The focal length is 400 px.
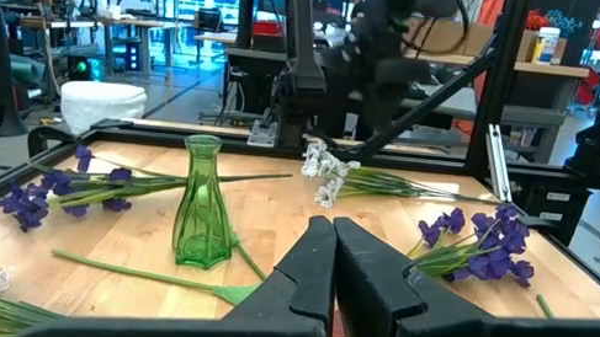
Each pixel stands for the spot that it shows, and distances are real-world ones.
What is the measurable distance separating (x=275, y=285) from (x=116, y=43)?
503.7 cm

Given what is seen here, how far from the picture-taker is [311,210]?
54.9 centimetres

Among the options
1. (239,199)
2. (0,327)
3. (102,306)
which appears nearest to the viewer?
(0,327)

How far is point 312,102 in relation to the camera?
0.739m

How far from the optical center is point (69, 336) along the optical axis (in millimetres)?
34

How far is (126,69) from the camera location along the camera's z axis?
4.556 metres

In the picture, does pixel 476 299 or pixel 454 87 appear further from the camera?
pixel 454 87

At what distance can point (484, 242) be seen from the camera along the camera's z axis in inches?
17.07

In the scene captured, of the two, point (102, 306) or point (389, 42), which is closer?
point (102, 306)

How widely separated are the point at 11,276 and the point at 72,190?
5.43 inches

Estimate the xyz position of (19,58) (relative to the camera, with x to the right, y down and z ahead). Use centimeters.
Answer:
(-243.4, -95.5, 341.5)

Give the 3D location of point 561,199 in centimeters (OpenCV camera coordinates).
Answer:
(53.4, 6.4, 81.4)

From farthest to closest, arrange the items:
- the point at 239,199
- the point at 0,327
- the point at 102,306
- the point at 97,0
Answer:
the point at 97,0, the point at 239,199, the point at 102,306, the point at 0,327

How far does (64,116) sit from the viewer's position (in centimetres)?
232.3

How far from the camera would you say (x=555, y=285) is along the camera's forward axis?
0.433m

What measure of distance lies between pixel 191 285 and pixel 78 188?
213mm

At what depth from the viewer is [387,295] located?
0.066 m

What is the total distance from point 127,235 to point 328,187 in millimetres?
299

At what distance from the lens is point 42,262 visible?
380 mm

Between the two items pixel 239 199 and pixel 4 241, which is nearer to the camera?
pixel 4 241

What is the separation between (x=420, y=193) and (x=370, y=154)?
0.158m

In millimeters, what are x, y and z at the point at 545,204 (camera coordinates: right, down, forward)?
(506, 75, 822)

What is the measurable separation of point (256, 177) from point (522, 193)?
1.862 ft
